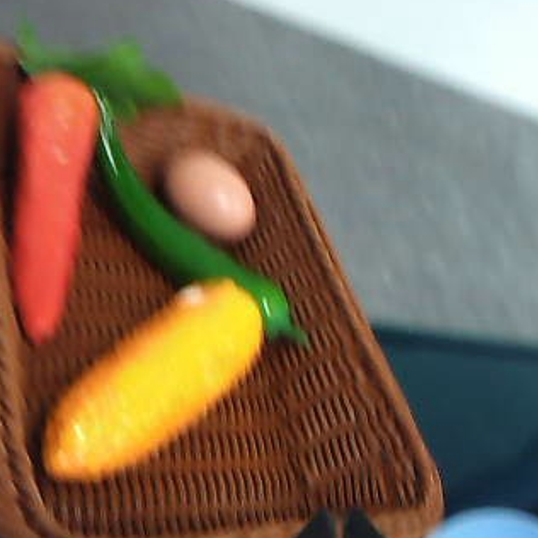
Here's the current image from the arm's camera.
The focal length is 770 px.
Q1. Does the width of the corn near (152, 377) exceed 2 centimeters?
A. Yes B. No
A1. A

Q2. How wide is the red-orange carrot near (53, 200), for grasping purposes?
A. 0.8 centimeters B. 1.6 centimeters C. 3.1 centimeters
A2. C

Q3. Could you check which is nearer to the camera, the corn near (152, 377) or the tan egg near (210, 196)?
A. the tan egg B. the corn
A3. B

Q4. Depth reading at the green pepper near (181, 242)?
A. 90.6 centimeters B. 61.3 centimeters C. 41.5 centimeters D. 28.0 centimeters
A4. C

